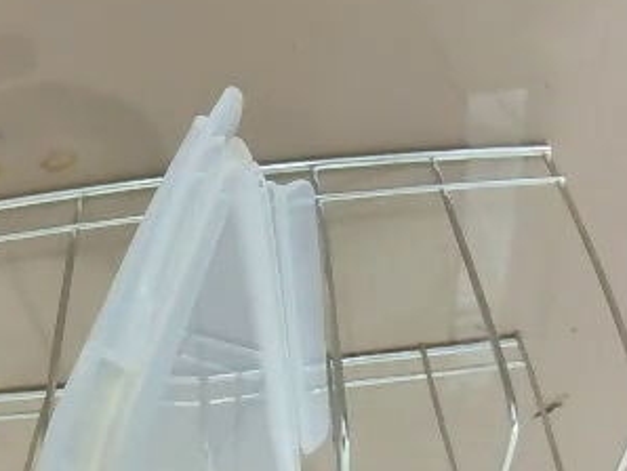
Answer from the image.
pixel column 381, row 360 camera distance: 29.2 centimeters.
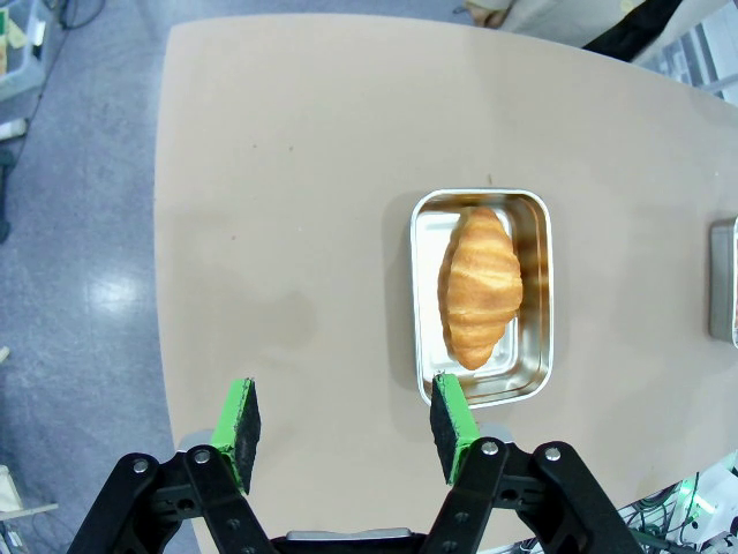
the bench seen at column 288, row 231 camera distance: 36.6 centimeters.
